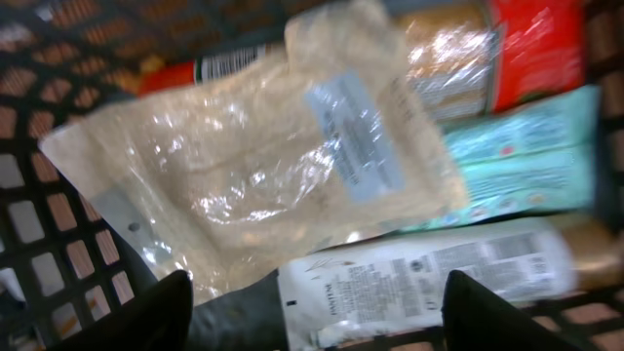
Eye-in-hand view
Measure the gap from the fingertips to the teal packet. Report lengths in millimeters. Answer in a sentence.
Measured at the fingertips, my distance to the teal packet is 169 mm.
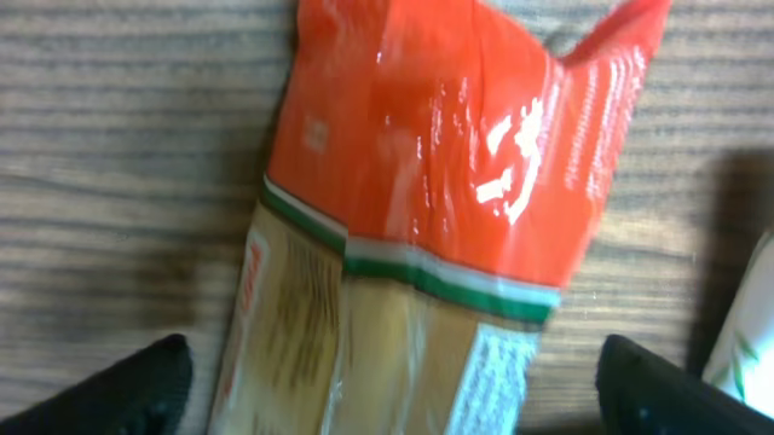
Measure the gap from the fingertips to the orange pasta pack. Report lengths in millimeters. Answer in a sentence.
Measured at the fingertips, my distance to the orange pasta pack is 56 mm.
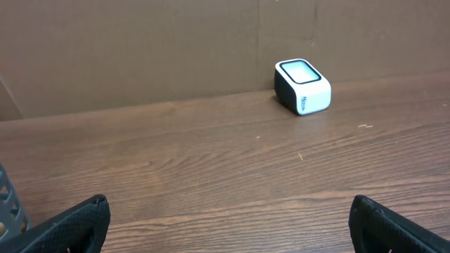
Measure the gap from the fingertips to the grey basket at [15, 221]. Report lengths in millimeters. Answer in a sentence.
Measured at the fingertips, my distance to the grey basket is 266 mm.
